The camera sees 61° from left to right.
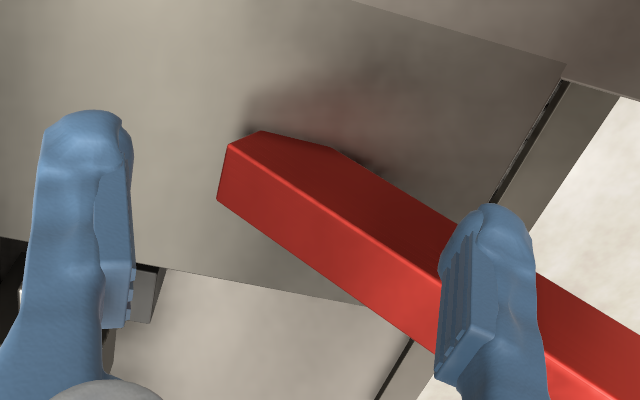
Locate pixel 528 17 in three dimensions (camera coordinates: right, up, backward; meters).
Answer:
(0.090, 0.078, -0.231)

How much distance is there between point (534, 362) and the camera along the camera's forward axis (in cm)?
9.3

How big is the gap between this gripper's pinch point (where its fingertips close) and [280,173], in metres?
0.116

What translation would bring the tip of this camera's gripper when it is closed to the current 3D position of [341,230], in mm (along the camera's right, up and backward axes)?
(14, -13, -104)

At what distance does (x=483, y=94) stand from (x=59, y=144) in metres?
0.203

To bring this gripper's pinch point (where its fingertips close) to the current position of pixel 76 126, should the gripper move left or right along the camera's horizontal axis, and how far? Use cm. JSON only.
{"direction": "left", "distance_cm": 4.0}

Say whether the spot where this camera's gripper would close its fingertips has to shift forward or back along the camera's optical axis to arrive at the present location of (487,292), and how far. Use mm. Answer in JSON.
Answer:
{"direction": "back", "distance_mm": 20}

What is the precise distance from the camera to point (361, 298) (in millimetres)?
235

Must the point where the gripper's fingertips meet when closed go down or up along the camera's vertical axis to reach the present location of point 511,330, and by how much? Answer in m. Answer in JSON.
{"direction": "down", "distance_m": 0.024}

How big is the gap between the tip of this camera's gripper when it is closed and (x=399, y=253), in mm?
103

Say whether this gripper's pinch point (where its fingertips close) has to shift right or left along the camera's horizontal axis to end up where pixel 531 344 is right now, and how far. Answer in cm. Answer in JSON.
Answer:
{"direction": "right", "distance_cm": 4.2}

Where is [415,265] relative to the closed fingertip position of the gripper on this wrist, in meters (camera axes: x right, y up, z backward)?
(0.043, -0.027, -0.091)

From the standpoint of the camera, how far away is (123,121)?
0.850 ft

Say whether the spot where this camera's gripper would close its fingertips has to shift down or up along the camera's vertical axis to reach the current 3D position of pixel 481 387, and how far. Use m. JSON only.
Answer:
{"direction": "down", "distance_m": 0.032}

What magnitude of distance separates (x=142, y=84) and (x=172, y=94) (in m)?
0.014

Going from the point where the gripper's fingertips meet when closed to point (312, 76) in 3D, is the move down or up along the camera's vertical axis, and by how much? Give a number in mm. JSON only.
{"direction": "up", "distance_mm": 56}

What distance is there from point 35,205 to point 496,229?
3.49 inches

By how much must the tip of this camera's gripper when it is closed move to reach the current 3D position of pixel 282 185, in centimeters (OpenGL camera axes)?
(-1.2, 0.6, -11.3)

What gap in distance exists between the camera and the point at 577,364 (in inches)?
7.67

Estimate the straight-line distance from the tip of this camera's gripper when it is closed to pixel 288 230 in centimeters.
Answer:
12.2
